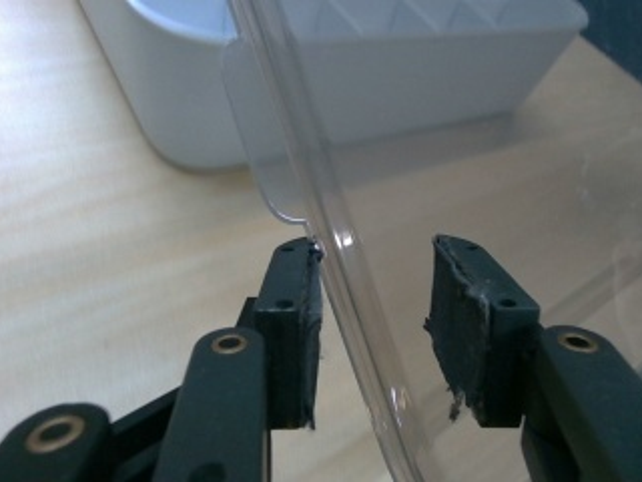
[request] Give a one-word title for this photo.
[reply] Gripper
[request] Find the depth of the surface at 450,356.
[reply] The camera is 9.1 cm from the surface at 450,356.
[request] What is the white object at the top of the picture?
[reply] A white plastic container
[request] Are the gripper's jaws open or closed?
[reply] Open
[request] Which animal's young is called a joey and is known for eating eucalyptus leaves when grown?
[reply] The koala
[request] Looking at this photo, what's the depth of the box at 398,91?
[reply] Approximately 21.2 cm.
[request] Which of these two is further from the camera: the surface at 157,153, the surface at 271,308?
[reply] The surface at 157,153 is more distant.
